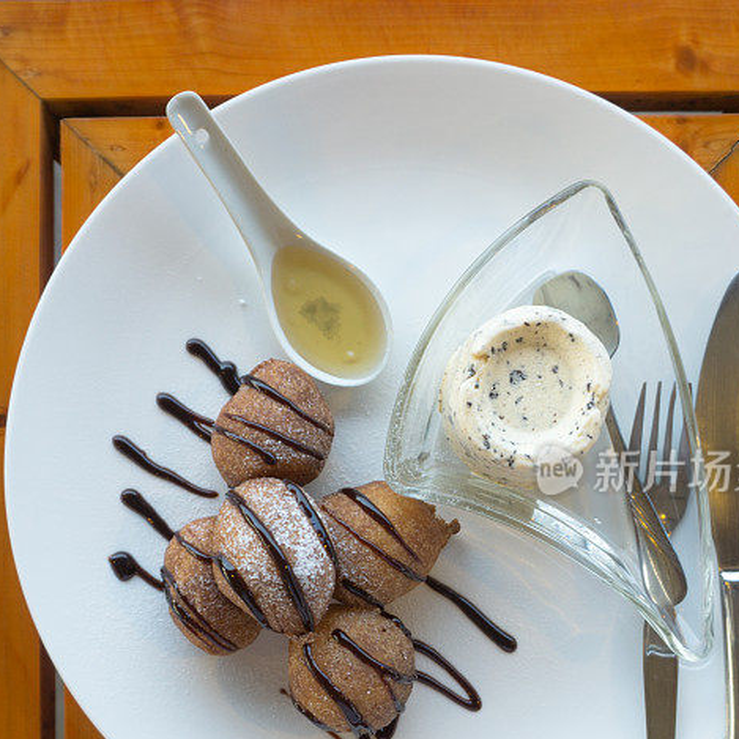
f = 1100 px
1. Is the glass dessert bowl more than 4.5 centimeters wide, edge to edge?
Yes.
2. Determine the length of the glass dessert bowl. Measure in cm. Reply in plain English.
The span of the glass dessert bowl along its longest direction is 15.2 centimeters.
